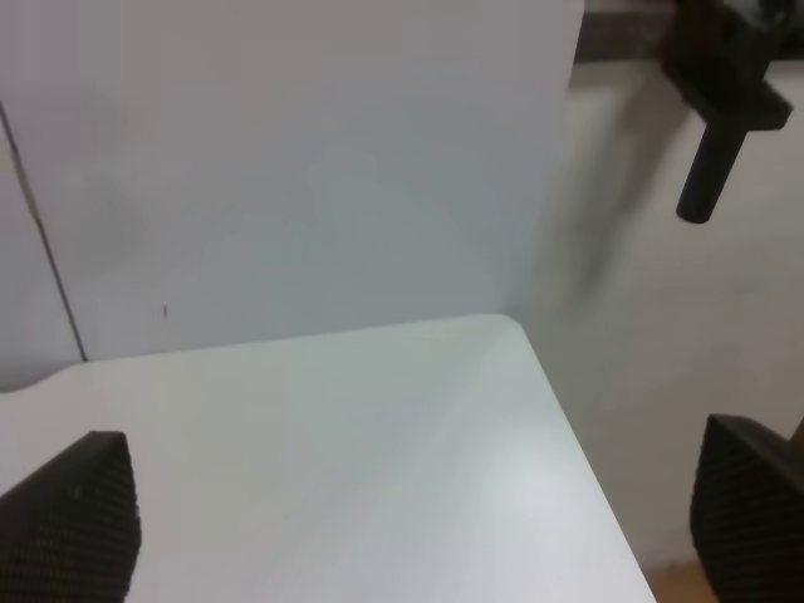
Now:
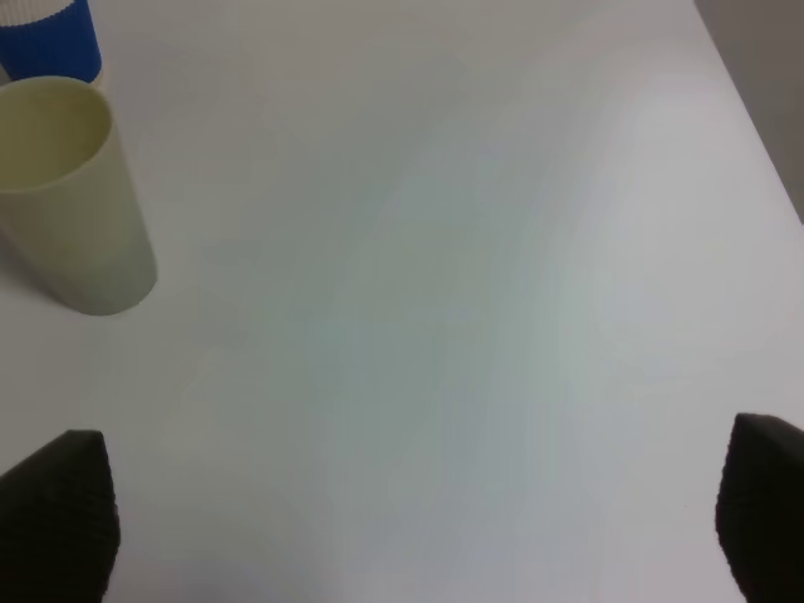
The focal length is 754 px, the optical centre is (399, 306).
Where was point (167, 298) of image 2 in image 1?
out of view
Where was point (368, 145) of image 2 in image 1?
[239, 564]
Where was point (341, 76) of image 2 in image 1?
[211, 478]
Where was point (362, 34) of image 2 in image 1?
[232, 423]
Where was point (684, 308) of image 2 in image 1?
out of view
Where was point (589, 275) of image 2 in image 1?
out of view
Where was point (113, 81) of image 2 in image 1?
out of view
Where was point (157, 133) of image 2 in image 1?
hidden
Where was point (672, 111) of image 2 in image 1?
[525, 488]
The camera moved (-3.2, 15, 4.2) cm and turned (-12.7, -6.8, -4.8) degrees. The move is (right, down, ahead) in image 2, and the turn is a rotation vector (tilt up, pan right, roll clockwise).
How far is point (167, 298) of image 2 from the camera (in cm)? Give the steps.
Match in image 1: out of view, so can't triangulate
Estimated depth ≈ 40.8 cm
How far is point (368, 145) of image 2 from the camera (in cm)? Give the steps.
Match in image 1: (239, 564)
Lens distortion: small
With the camera's turn undone = (239, 564) rotated by (12.7, 6.8, 4.8) degrees = (323, 375)
Parallax in y = 375 - 145 = 230 px
Pixels from centre = 375 - 306 = 69 px
Depth = (focal length · move down - pixels from centre · move ahead) / parallax = (754 · 15 - 69 · 4.2) / 230 = (11310 - 289.8) / 230 = 11020.2 / 230 = 47.9 cm
